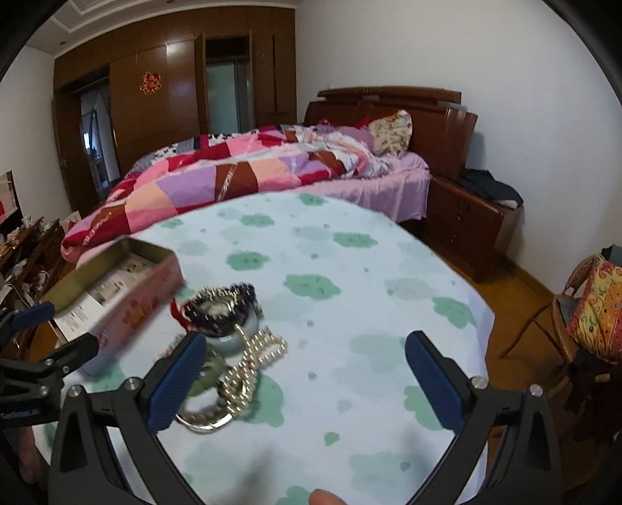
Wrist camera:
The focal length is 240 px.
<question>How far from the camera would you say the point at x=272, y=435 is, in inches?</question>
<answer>5.9 inches</answer>
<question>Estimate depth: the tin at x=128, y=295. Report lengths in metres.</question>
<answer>0.215 metres</answer>
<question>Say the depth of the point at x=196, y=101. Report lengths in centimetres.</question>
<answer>237.8 centimetres</answer>
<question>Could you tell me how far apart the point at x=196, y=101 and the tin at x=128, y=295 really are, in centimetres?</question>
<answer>333.3 centimetres</answer>
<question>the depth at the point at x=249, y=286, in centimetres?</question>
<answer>25.8 centimetres</answer>
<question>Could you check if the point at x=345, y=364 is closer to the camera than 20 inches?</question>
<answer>yes</answer>
